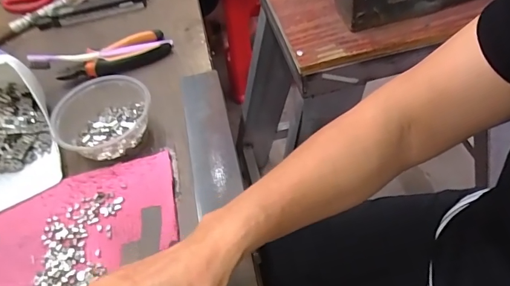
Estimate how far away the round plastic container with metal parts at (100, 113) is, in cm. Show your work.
Opposite edges: (50, 118), (148, 118)
Physical size across the line of sight: about 11.0 cm
Size in pixels = 148 - 50 = 98 px
Focal length: about 400 px
Distance from the camera = focal length * physical size / size in pixels = 400 * 11.0 / 98 = 44.9 cm
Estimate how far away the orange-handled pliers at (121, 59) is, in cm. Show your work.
Opposite edges: (59, 80), (172, 44)
Physical size across the line of sight: about 16.2 cm
Size in pixels = sqrt((172 - 59)^2 + (80 - 44)^2) = 119 px
Distance from the camera = focal length * physical size / size in pixels = 400 * 16.2 / 119 = 54.5 cm
